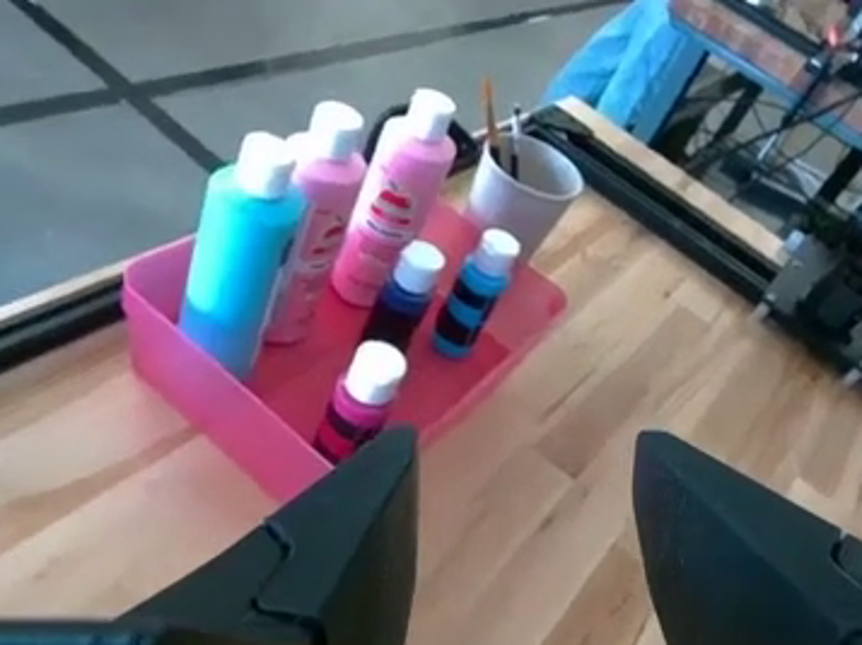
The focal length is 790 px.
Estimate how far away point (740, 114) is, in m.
2.369
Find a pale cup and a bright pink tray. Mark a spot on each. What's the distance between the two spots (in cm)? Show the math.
Pale cup: at (515, 192), depth ≈ 57.9 cm
Bright pink tray: at (233, 392), depth ≈ 40.8 cm
Offset in the image plane ≈ 21.0 cm
Depth offset = 57.9 - 40.8 = 17.1 cm
Straight-line distance = √(offset in the image plane² + depth offset²) = √(21.0² + 17.1²) = 27.1 cm
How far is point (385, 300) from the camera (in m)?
0.495
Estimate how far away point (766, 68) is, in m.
1.675
